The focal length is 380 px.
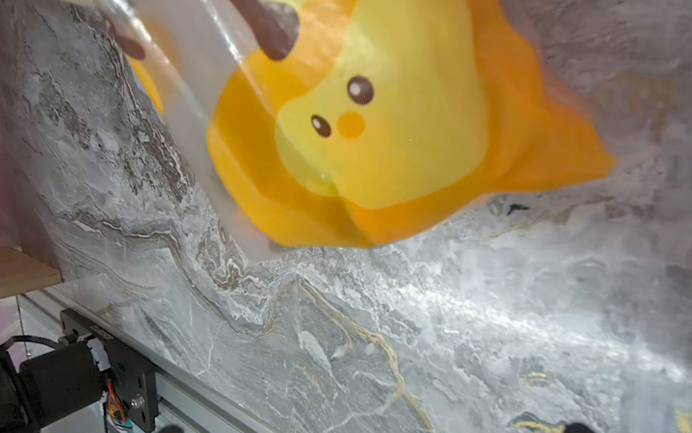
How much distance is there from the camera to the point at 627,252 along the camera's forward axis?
12.8 cm

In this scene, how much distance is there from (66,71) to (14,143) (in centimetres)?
20.8

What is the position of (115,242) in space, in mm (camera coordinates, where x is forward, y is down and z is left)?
(379, 24, 220)

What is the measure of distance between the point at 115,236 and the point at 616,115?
0.40m

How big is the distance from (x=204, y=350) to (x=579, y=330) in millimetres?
269

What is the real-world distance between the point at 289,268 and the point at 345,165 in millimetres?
131

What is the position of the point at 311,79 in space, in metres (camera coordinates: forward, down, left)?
(0.107, -0.035, 0.009)

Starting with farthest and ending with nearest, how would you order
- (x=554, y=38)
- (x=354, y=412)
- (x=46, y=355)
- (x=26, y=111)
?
1. (x=26, y=111)
2. (x=46, y=355)
3. (x=354, y=412)
4. (x=554, y=38)

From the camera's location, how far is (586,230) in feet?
0.44

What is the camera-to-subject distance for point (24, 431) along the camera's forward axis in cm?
34.9

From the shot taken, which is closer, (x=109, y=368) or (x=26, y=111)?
(x=109, y=368)

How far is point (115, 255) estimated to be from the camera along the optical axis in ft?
1.26

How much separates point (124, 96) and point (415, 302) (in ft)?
0.94

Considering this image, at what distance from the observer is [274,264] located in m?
0.24

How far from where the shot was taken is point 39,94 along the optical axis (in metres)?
0.43

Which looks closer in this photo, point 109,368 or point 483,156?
point 483,156

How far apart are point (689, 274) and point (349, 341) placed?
0.15m

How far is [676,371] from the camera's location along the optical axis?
124 mm

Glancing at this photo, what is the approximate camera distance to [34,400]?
366 mm

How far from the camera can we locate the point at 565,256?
14.0cm

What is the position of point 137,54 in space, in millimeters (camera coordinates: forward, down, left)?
(119, -44, 61)

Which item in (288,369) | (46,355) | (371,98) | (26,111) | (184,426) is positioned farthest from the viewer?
(26,111)

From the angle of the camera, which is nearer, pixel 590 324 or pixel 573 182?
pixel 573 182
